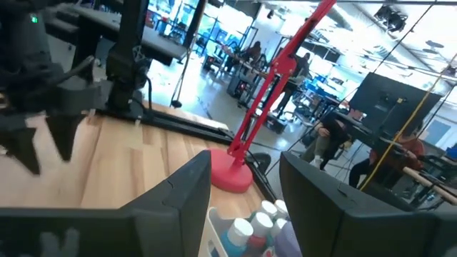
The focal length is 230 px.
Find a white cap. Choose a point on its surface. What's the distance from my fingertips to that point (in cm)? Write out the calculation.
Where the fingertips would meet: at (249, 169), depth ~ 10.9 cm
White cap: at (240, 231), depth ~ 27.9 cm
Ahead = object depth - fingertip depth = 27.9 - 10.9 = 17.0 cm
Right of the fingertips ~ 0.6 cm
Down from the fingertips ~ 10.5 cm
Distance = sqrt(ahead**2 + right**2 + down**2) = sqrt(17.0**2 + 0.6**2 + 10.5**2) = 20.0 cm
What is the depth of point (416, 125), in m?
1.958
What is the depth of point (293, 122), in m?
5.078
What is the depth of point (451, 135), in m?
3.430
